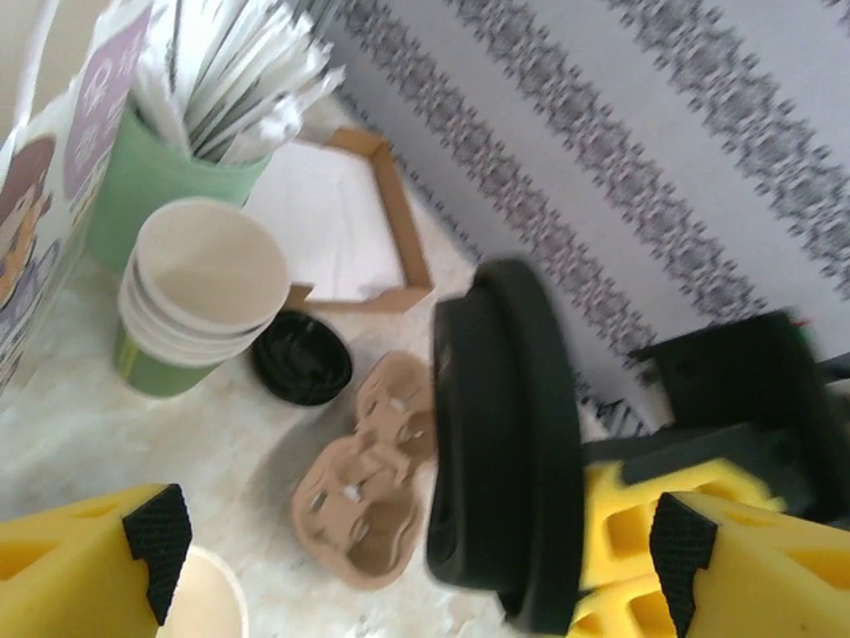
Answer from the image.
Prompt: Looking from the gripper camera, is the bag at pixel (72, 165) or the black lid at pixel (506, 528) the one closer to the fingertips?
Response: The black lid

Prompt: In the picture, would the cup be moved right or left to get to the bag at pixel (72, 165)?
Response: Left

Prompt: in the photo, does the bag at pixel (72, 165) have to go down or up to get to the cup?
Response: Down

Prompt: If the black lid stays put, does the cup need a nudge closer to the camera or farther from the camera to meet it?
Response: Closer

